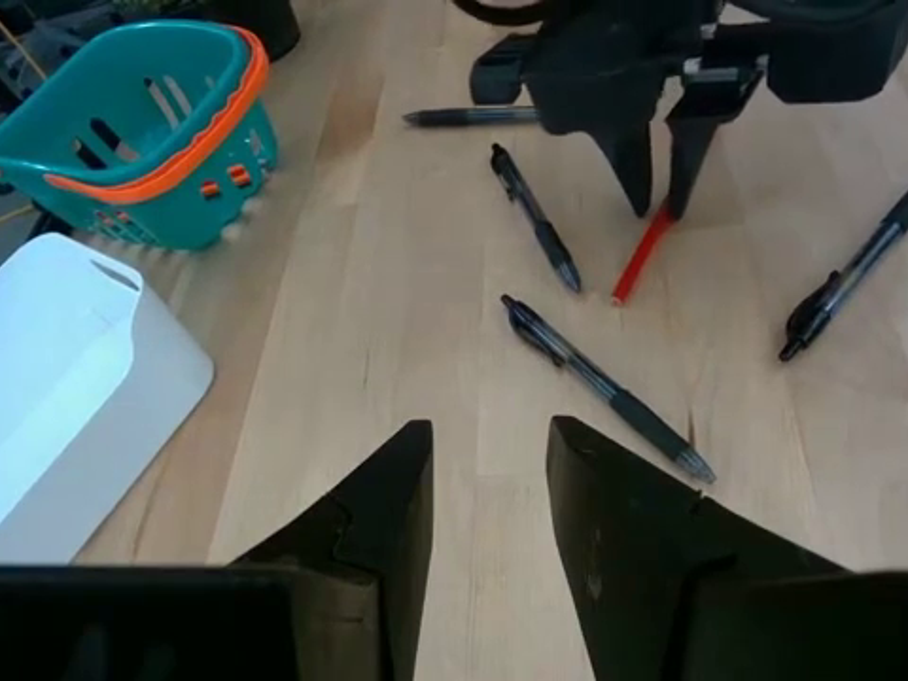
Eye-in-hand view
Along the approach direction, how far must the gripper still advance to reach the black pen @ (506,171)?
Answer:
12 inches.
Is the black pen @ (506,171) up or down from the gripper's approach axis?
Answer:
Up.
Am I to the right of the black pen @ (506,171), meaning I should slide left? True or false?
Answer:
False.
